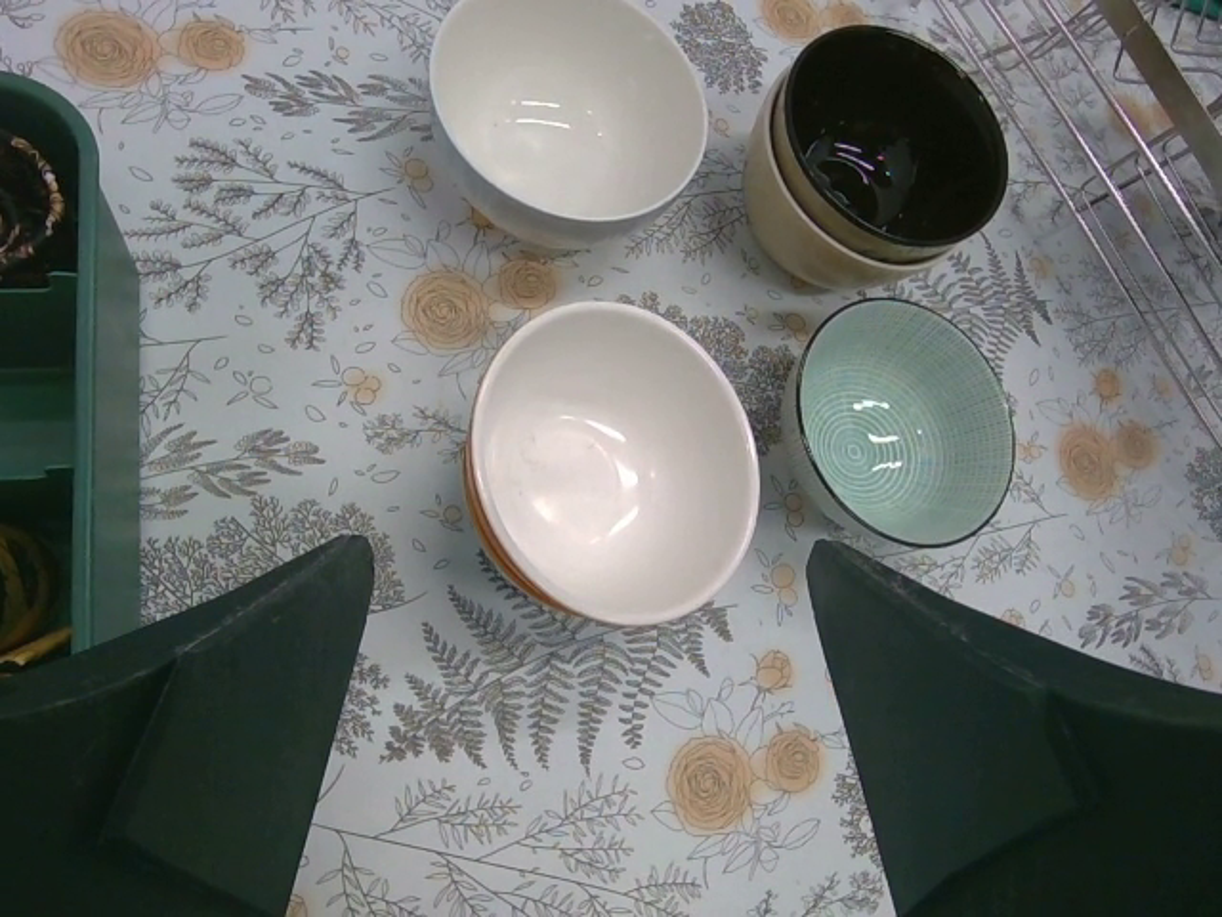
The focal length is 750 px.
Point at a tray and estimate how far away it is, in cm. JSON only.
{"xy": [105, 421], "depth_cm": 22.7}
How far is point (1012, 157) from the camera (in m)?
0.465
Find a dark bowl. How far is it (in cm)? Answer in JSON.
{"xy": [894, 134], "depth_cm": 36.8}
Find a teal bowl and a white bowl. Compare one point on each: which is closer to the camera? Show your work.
Teal bowl: at (902, 421), depth: about 36.2 cm
White bowl: at (608, 459), depth: about 31.5 cm
Depths: 31.5 < 36.2
Closer: white bowl
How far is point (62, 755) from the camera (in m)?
0.064
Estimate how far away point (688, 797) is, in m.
0.315
